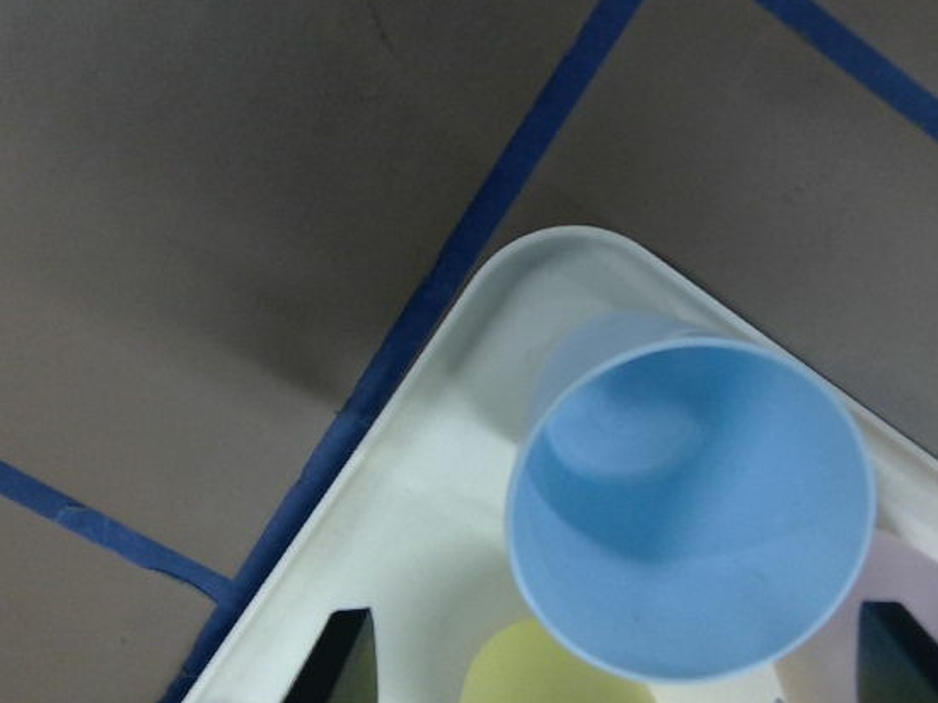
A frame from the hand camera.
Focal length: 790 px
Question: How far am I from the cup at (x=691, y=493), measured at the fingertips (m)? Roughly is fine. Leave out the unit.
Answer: 0.07

